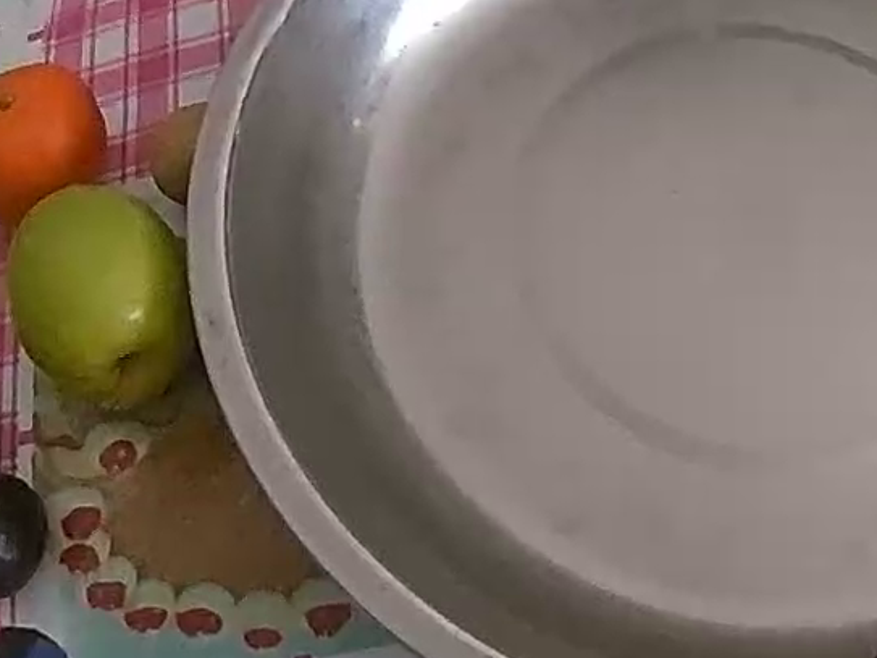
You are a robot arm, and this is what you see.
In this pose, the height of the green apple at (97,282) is 3.1 centimetres.
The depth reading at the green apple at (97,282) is 18.0 centimetres.
